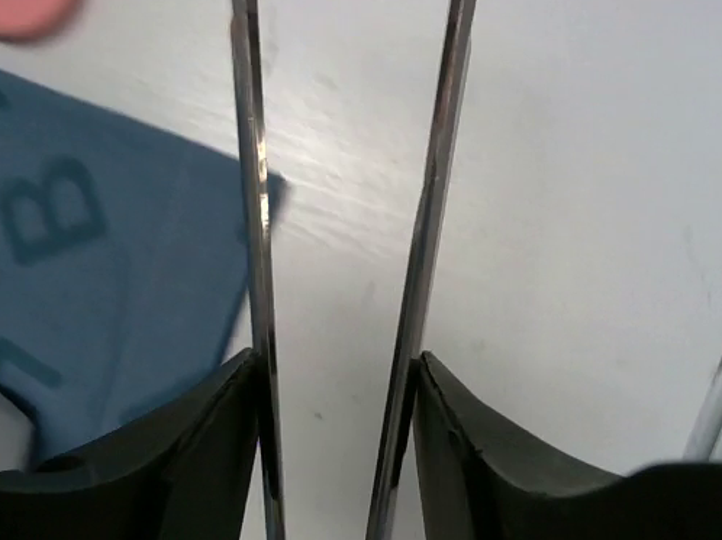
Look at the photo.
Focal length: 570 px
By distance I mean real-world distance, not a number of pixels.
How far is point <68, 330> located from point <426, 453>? 9.6 inches.
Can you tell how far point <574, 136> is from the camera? 11.5 inches.
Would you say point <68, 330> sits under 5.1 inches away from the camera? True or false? False.
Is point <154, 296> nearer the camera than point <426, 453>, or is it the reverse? Point <426, 453>.
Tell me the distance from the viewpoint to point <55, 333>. 11.6 inches.
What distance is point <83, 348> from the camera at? 11.6 inches.
